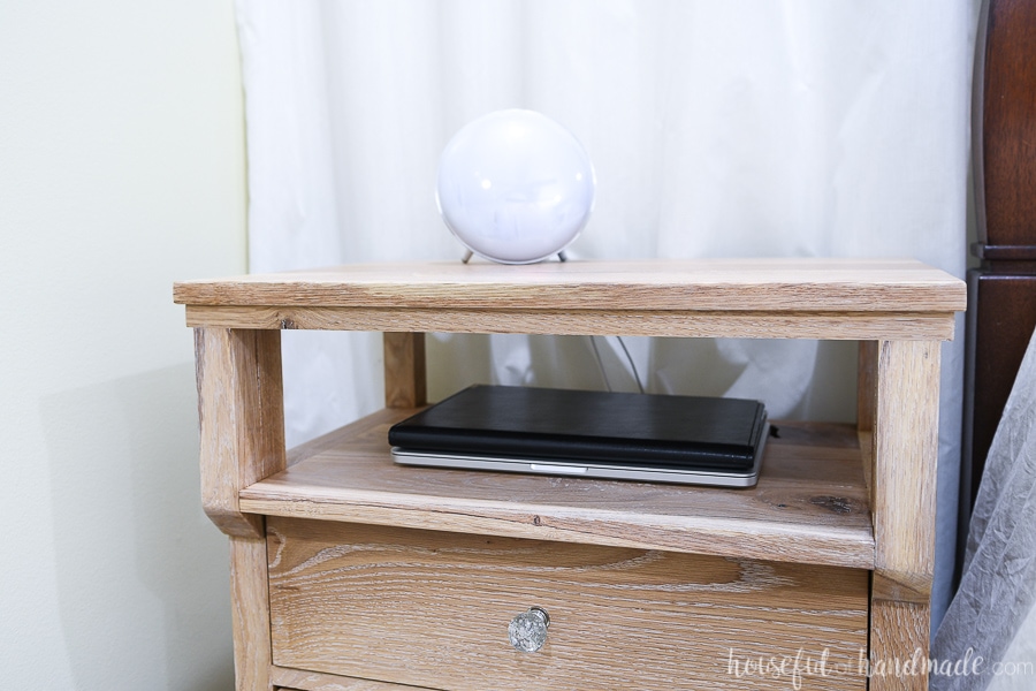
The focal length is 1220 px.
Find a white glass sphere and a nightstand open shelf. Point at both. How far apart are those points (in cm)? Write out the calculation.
White glass sphere: at (515, 187), depth ≈ 108.3 cm
Nightstand open shelf: at (591, 510), depth ≈ 91.6 cm
Gap across the image ≈ 27.0 cm
Depth gap = 108.3 − 91.6 = 16.7 cm
Distance = √(gap across the image² + depth gap²) = √(27.0² + 16.7²) = 31.7 cm
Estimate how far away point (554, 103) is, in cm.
128.3
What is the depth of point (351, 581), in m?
0.996
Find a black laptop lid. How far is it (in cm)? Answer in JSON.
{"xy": [589, 427], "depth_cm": 103.6}
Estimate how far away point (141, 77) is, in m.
1.178
